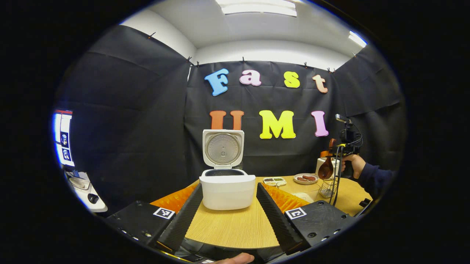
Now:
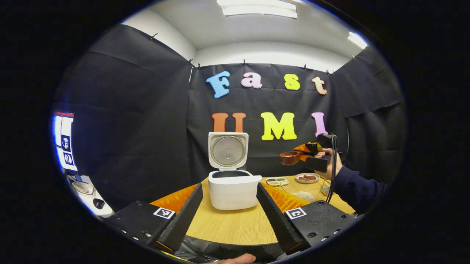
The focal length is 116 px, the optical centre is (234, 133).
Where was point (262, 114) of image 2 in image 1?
[260, 112]
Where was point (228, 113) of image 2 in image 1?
[226, 110]
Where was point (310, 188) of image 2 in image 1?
[308, 189]
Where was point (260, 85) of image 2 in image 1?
[259, 82]
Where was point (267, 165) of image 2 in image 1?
[264, 164]
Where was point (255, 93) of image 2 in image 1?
[254, 91]
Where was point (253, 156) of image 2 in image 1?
[251, 154]
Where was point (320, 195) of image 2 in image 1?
[318, 196]
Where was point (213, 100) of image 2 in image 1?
[211, 97]
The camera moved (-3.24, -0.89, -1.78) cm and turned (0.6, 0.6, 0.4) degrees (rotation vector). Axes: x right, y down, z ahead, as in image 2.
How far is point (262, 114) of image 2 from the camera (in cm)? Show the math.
Match in image 1: (260, 112)
Lens distortion: small
Corrected for the turn = (260, 112) rotated by (-0.6, -0.6, -0.4) degrees = (259, 113)
Shift in x = 259 - 262 = -3 px, too small to triangulate
Depth by eye ~ 109.9 cm
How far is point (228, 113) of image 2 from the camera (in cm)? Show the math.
Match in image 1: (226, 110)
Lens distortion: small
Corrected for the turn = (226, 110) rotated by (-0.6, -0.6, -0.4) degrees = (225, 111)
Shift in x = 225 - 228 = -3 px, too small to triangulate
Depth by eye ~ 111.5 cm
